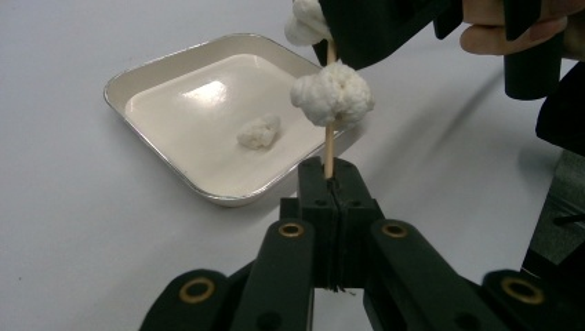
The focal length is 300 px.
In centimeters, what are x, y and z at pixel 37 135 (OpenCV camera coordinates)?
(-16.9, -2.0, 19.7)

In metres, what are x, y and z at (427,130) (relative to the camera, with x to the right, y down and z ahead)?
(0.110, -0.029, 0.244)

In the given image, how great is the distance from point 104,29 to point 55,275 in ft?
0.826

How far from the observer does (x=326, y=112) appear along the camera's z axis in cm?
8.5

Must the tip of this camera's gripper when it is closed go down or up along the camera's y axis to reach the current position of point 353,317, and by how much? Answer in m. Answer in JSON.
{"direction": "down", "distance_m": 0.066}

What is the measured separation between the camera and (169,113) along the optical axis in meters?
0.222

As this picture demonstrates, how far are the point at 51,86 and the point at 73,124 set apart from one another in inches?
2.12

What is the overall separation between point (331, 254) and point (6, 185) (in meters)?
0.198

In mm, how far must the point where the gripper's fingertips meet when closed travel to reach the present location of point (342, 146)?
114

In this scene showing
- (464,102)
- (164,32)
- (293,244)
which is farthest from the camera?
(164,32)

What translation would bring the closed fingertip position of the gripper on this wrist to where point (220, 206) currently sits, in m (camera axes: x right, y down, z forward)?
(-0.053, 0.017, 0.064)

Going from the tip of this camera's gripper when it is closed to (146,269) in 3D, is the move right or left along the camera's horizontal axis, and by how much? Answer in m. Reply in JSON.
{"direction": "left", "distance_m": 0.083}

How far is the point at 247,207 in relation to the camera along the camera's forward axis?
179mm

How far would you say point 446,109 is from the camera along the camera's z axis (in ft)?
0.874

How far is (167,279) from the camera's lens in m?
0.147

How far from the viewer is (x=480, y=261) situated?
171 mm

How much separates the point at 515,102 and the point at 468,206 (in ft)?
0.517

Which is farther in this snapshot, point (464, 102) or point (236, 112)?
point (464, 102)

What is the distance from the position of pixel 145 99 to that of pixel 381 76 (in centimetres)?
21.3

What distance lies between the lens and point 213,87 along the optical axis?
24.8cm

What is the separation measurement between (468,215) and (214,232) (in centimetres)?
15.8

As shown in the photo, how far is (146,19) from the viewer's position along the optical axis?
1.041 ft

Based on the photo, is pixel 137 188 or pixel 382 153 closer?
pixel 137 188

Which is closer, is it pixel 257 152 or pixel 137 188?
pixel 137 188

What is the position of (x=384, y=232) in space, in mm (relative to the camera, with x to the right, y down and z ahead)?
(21, 16, 70)

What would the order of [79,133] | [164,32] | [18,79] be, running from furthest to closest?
[164,32]
[18,79]
[79,133]

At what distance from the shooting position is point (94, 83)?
239 millimetres
